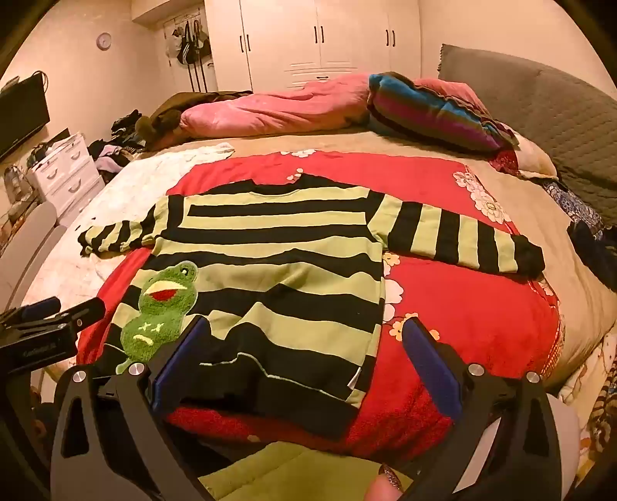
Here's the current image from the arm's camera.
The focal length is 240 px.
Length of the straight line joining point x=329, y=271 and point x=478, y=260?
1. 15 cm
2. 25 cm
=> 2
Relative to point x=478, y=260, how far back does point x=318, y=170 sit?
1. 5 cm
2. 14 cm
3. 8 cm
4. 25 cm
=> 4
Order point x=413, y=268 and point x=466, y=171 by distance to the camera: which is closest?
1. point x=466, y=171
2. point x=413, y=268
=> 2
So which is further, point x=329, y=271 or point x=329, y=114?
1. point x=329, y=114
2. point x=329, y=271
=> 1
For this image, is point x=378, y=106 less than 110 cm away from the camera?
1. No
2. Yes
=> 2
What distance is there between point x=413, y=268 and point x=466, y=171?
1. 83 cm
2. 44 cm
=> 2
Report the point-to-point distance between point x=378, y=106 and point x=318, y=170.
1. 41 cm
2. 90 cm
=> 1
